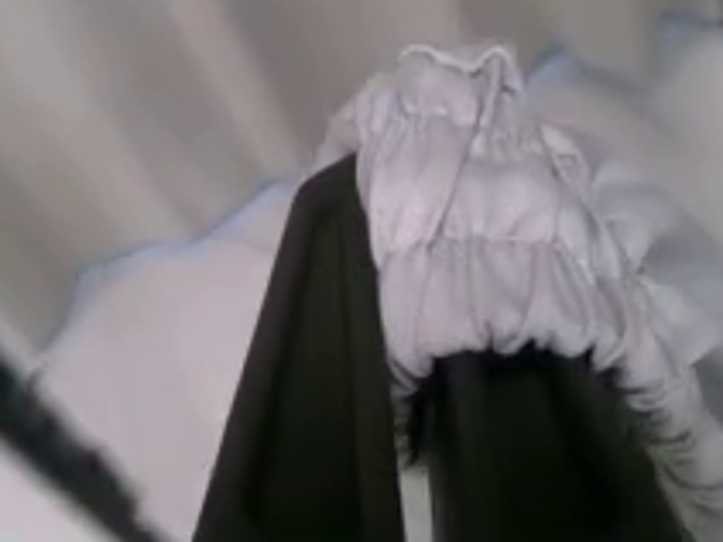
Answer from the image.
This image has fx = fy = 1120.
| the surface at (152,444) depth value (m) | 1.3 |
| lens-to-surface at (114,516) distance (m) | 0.6 |
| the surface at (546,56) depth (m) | 1.4 |
